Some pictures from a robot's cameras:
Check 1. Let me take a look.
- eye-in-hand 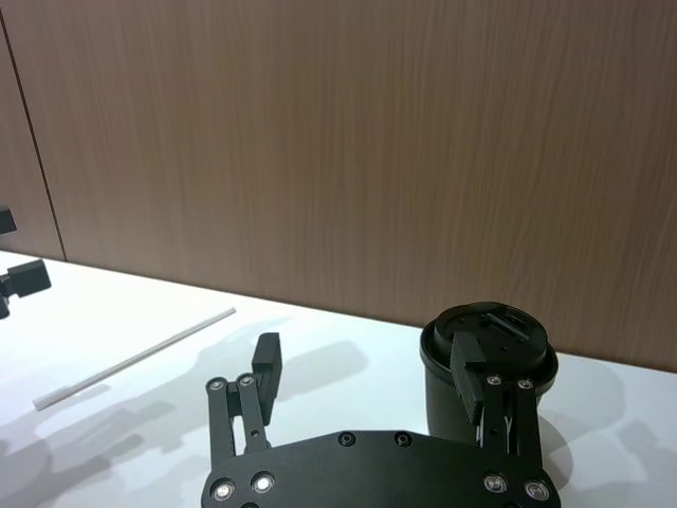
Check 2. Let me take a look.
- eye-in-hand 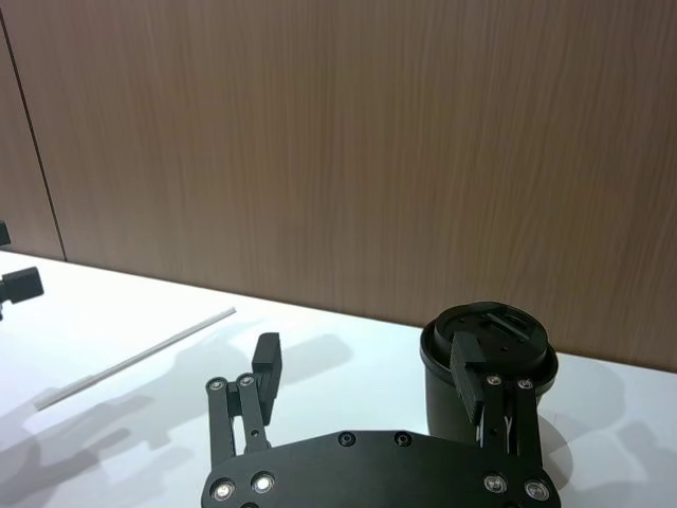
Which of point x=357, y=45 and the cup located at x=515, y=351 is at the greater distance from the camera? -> point x=357, y=45
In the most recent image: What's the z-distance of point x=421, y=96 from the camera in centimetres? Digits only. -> 39
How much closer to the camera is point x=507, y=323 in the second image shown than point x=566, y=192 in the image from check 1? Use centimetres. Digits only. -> 10
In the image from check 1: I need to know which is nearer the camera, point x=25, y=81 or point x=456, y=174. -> point x=456, y=174
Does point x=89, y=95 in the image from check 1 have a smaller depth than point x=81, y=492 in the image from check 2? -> No.
